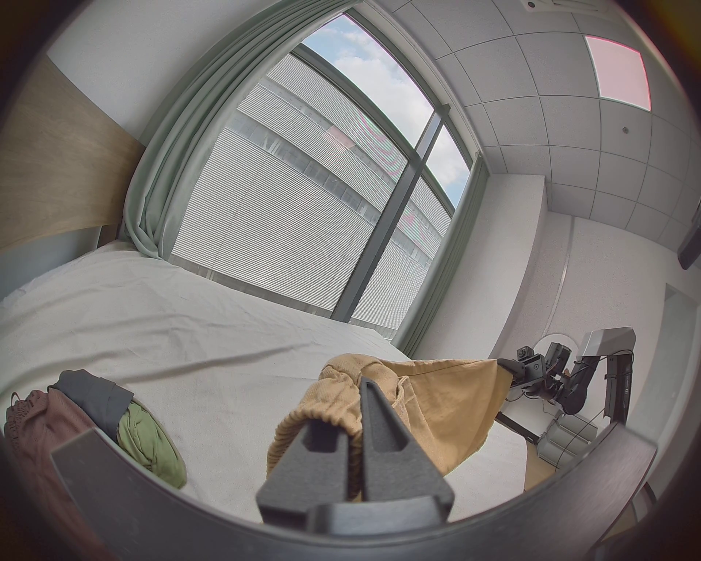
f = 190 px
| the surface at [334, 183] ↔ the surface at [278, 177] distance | 0.41 meters |
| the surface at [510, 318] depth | 1.59 meters |
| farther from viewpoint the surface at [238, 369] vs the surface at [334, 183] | the surface at [334, 183] |
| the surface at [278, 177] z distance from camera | 1.03 meters |
